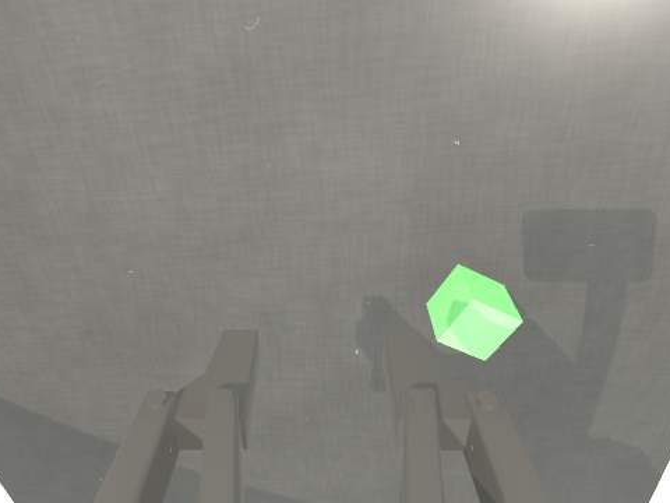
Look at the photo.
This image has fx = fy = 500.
1. what depth is the cube at pixel [472, 313] at
A: 8.9 inches B: 6.2 inches
A
2. Relative to the camera, is the surface at [465, 16] nearer than the surface at [10, 460]?
A: No B: Yes
B
3. how far away is the cube at pixel [472, 313] from the surface at [50, 278]
A: 8.1 inches B: 12.3 inches
A
4. Depth reading at the surface at [363, 499]?
A: 13.8 inches B: 4.2 inches C: 7.6 inches
A
5. Compute the depth of the surface at [70, 320] in camera coordinates.
A: 10.2 inches B: 5.9 inches
A
